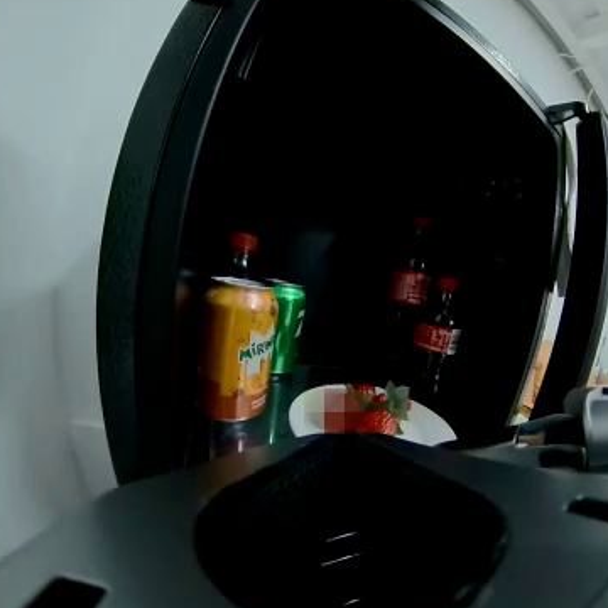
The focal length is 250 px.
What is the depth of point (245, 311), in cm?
17.8
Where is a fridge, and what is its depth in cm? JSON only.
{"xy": [566, 279], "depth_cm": 23.6}
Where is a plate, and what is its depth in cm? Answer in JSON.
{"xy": [424, 426], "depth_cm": 23.3}
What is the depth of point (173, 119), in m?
0.085
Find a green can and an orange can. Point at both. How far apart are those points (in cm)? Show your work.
Green can: pixel (289, 294), depth ≈ 29.6 cm
Orange can: pixel (240, 309), depth ≈ 17.7 cm
Offset in the image plane ≈ 2.0 cm
Depth offset = 29.6 - 17.7 = 11.9 cm
Straight-line distance = √(offset in the image plane² + depth offset²) = √(2.0² + 11.9²) = 12.1 cm
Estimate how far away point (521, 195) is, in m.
0.244
